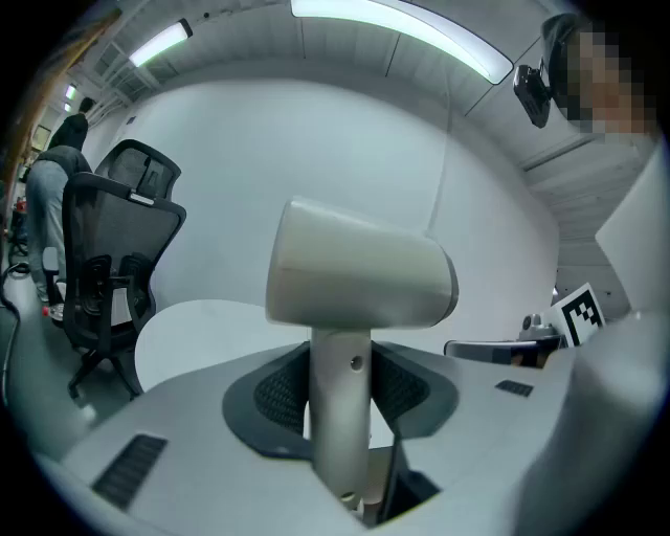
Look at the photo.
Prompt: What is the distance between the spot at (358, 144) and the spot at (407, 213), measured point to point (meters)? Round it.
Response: approximately 0.45 m

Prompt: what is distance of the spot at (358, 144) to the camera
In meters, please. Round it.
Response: approximately 0.72 m

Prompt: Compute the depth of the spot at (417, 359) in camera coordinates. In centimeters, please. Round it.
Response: approximately 8 cm

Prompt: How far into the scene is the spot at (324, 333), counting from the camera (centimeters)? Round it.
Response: approximately 9 cm

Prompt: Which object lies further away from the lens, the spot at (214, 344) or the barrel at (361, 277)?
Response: the spot at (214, 344)

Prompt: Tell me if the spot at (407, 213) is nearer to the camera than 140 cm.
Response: yes

